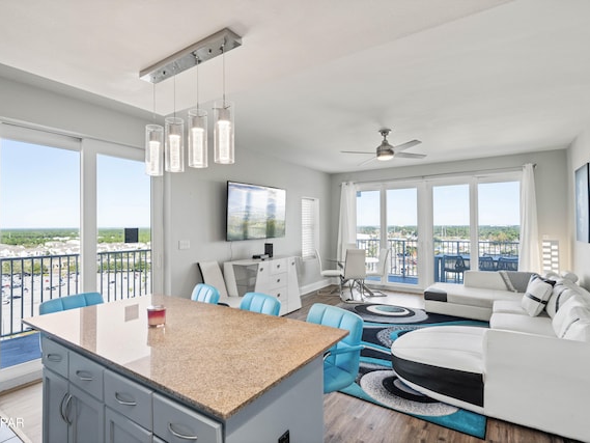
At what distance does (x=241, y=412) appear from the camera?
1.03m

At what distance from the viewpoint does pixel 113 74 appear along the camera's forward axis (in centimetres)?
179

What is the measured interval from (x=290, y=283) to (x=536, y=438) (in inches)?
138

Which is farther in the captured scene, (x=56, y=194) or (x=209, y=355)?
(x=56, y=194)

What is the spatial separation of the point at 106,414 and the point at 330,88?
280cm

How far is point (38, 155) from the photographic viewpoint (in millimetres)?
2867

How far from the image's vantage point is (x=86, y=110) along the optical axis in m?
3.05

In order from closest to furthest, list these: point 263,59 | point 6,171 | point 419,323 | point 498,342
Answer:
point 263,59 < point 498,342 < point 6,171 < point 419,323

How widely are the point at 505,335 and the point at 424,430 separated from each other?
2.78 ft

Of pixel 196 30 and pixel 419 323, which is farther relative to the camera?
pixel 419 323

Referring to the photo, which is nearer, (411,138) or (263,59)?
(263,59)

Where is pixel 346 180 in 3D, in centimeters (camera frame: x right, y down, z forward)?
(117, -95, 737)

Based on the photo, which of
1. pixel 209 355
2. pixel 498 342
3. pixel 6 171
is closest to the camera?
pixel 209 355

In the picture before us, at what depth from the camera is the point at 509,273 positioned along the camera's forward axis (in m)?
4.84

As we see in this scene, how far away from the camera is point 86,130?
3050 mm

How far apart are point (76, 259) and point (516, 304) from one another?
5.00 m

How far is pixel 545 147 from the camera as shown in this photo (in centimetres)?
526

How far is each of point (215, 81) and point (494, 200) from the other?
580 centimetres

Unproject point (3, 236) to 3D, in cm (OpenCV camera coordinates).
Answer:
(-251, 12, 264)

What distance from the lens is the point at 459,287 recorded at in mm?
5079

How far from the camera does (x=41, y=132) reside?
2859 millimetres

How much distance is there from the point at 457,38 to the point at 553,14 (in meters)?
0.49

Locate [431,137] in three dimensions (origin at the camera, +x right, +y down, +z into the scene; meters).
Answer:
(1.89, -1.16, 4.52)
